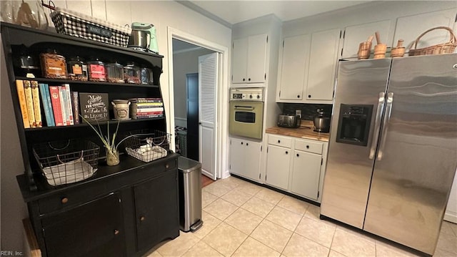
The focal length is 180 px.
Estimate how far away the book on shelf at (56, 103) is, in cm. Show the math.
Edges: (53, 85), (59, 126)
Physical size ≈ 26.0 cm
Apparent size = sqrt((59 - 53)^2 + (126 - 85)^2) = 41 px
Distance from the camera = focal length * physical size / apparent size = 180 * 26.0 / 41 = 114.1 cm
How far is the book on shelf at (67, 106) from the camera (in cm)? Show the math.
Edges: (65, 83), (71, 125)
Physical size ≈ 27.7 cm
Apparent size = sqrt((71 - 65)^2 + (125 - 83)^2) = 42 px
Distance from the camera = focal length * physical size / apparent size = 180 * 27.7 / 42 = 118.7 cm
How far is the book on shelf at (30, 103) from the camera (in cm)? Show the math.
Edges: (26, 80), (32, 127)
Physical size ≈ 27.6 cm
Apparent size = sqrt((32 - 26)^2 + (127 - 80)^2) = 47 px
Distance from the camera = focal length * physical size / apparent size = 180 * 27.6 / 47 = 105.7 cm
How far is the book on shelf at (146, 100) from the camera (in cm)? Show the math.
Edges: (129, 100), (162, 100)
Physical size ≈ 29.6 cm
Apparent size = 162 - 129 = 33 px
Distance from the camera = focal length * physical size / apparent size = 180 * 29.6 / 33 = 161.5 cm
